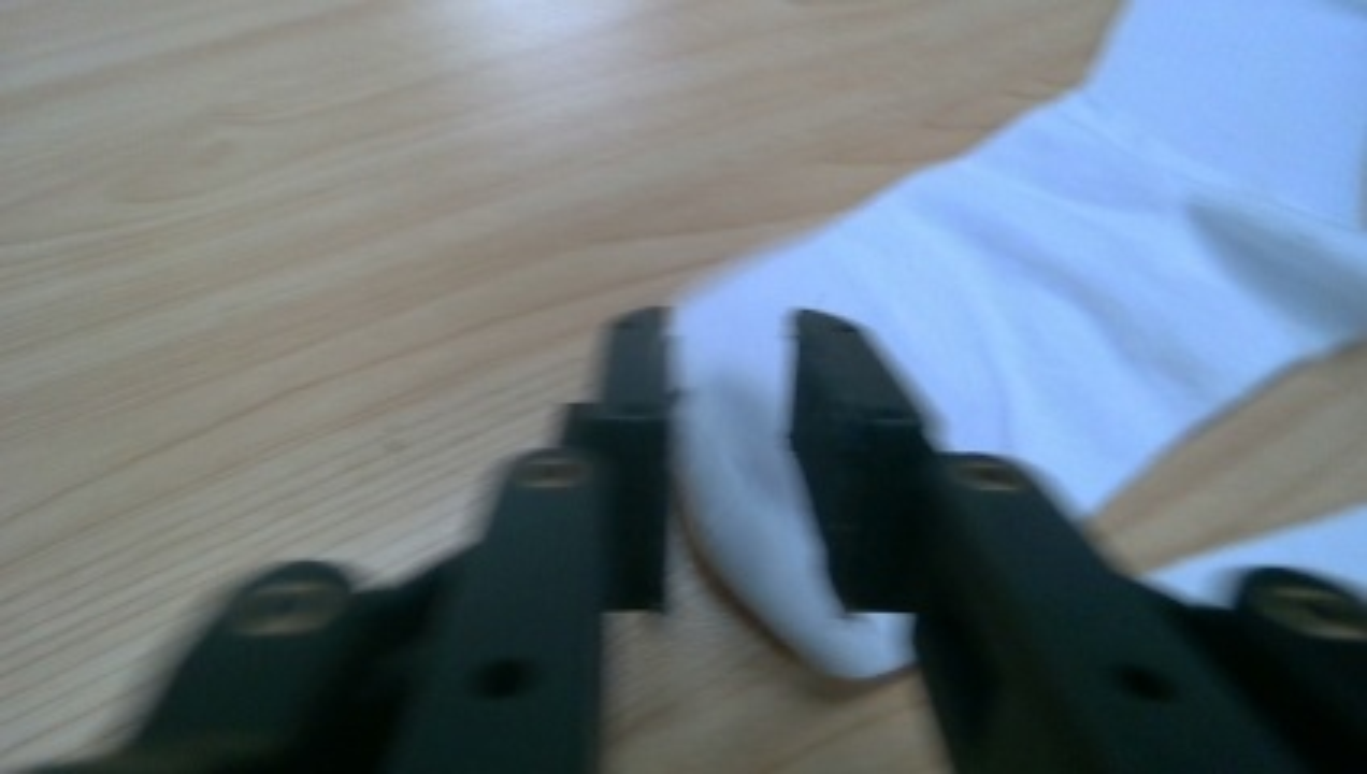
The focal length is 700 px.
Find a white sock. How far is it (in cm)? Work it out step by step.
Location: (1097, 272)
Edge pixels: (956, 163), (1153, 458)
Apparent span = sqrt((1153 - 956)**2 + (458 - 163)**2) = 355 px
True span ~ 8.1 cm
Distance from the camera = focal length * true span / apparent span = 700 * 8.1 / 355 = 16.0 cm
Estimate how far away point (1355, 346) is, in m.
0.158
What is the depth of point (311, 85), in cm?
17.5
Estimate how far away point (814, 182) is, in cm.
17.1
